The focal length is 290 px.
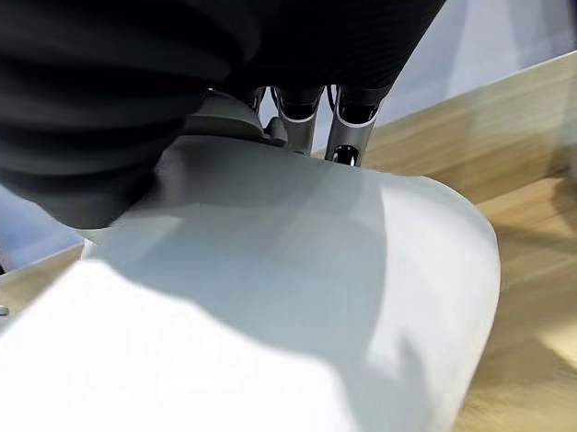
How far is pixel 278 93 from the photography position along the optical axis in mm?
118

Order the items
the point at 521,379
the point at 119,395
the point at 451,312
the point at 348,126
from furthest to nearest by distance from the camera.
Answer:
1. the point at 521,379
2. the point at 348,126
3. the point at 451,312
4. the point at 119,395

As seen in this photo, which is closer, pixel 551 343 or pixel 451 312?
pixel 451 312

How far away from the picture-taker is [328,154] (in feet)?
0.47

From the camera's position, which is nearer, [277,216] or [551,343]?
[277,216]

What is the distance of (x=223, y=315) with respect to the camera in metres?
0.06

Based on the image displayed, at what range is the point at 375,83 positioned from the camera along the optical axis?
0.09 m

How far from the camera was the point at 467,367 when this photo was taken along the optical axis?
0.08 metres

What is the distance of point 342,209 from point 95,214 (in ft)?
0.20

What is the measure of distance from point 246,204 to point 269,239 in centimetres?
1.2

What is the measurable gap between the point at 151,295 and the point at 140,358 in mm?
13

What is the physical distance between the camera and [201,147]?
0.278ft

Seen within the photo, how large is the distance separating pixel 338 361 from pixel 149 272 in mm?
45

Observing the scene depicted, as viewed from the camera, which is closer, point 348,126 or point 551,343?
point 348,126

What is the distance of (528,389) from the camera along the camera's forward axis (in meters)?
0.17

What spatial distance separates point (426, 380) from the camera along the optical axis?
0.213 feet

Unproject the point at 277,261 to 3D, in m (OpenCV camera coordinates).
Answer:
(-0.003, 0.011, 0.067)

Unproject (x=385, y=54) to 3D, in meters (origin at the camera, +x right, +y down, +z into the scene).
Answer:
(0.023, -0.039, 0.075)

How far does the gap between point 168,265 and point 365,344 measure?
4.6 centimetres

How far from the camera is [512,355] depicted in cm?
18.6

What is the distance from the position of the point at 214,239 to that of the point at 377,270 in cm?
4.0

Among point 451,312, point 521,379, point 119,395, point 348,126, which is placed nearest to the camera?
point 119,395

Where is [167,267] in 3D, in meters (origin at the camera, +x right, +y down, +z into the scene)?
(-0.028, 0.012, 0.064)
